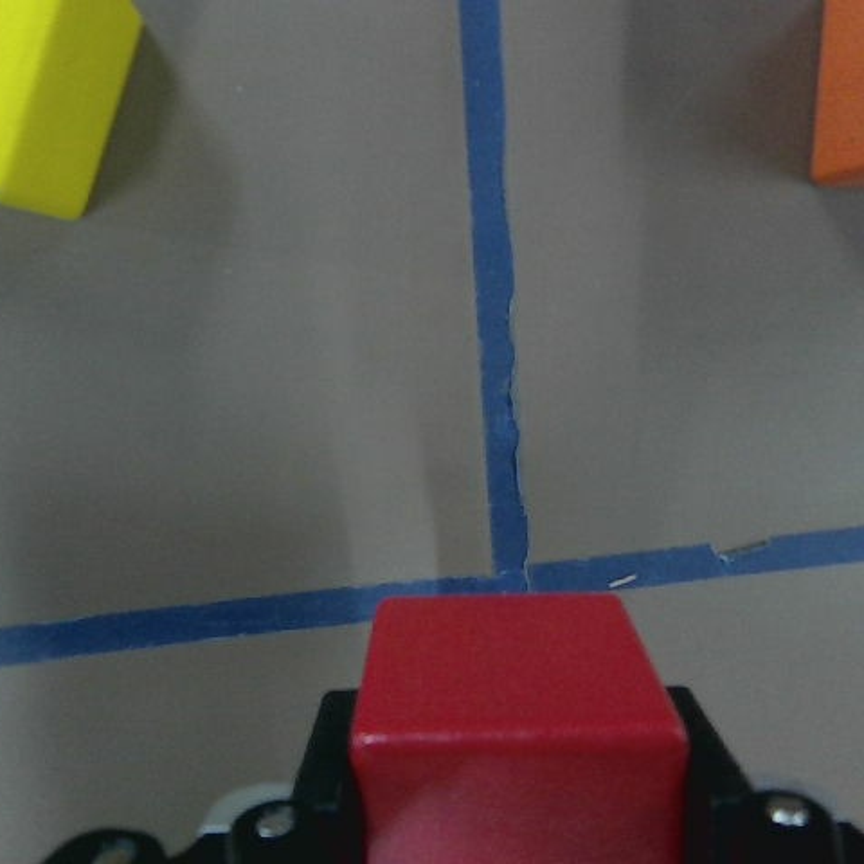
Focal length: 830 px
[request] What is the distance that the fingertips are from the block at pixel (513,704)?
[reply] 2.8 centimetres
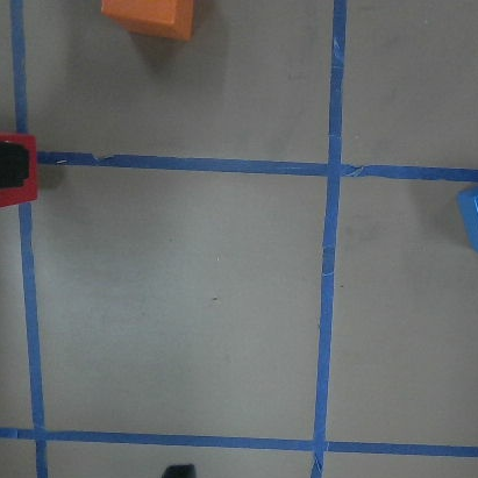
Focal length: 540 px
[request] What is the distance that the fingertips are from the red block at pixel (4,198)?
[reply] 32.0 centimetres
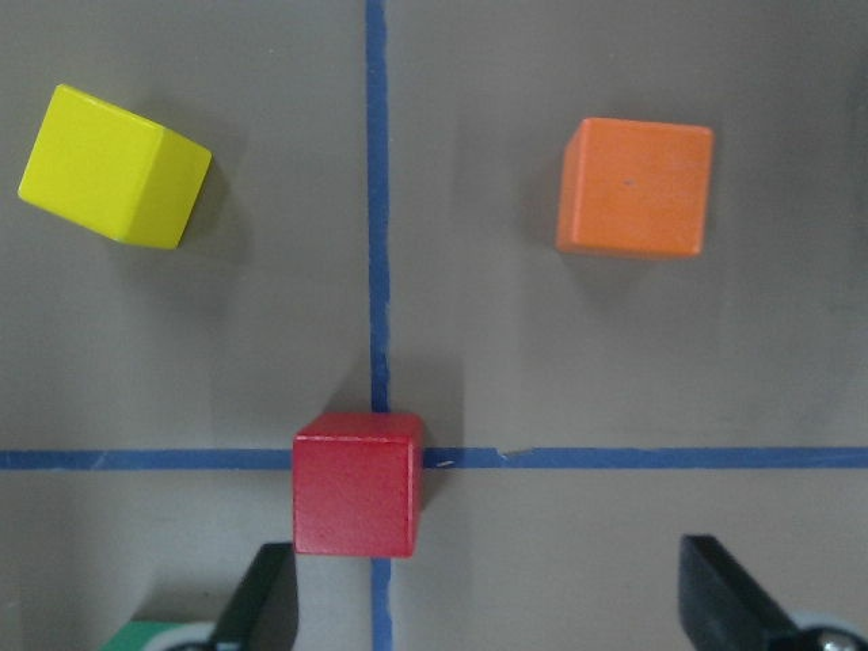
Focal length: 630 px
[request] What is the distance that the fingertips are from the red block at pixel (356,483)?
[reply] 10.0 centimetres
